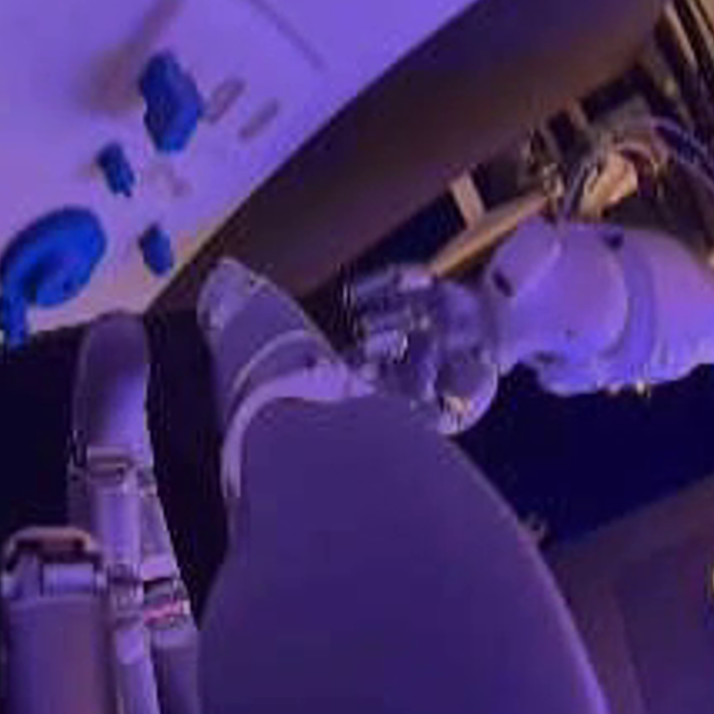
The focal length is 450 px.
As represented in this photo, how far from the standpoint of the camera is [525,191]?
157.4cm

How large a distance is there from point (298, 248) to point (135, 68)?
0.37 meters

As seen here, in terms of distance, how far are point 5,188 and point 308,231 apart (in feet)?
1.18

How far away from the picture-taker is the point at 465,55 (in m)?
0.33

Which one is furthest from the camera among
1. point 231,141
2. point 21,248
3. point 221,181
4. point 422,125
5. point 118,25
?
point 422,125

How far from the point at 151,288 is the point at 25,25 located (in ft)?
0.85

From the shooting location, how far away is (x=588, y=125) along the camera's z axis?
1150mm

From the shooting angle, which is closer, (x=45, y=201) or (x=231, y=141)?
(x=45, y=201)

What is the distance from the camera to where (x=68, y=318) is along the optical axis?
28.5 centimetres

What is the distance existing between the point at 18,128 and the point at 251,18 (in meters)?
0.10

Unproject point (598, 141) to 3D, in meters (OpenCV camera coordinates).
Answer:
(0.660, -0.481, 1.141)

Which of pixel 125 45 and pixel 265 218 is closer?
pixel 125 45

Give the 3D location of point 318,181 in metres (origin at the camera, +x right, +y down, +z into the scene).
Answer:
(-0.029, -0.122, 0.388)

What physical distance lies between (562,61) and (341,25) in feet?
1.14

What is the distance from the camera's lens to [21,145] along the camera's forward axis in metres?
0.14

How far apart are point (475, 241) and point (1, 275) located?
1.58 meters

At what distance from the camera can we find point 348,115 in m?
0.31

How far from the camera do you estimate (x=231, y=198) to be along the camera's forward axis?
0.31m

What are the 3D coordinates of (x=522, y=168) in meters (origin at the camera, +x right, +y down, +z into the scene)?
(0.591, -0.542, 1.563)

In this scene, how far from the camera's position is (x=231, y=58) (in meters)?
0.18

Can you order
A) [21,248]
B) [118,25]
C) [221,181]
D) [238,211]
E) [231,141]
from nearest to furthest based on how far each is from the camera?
[118,25], [21,248], [231,141], [221,181], [238,211]

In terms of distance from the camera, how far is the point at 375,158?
0.41 m

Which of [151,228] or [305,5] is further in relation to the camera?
[151,228]
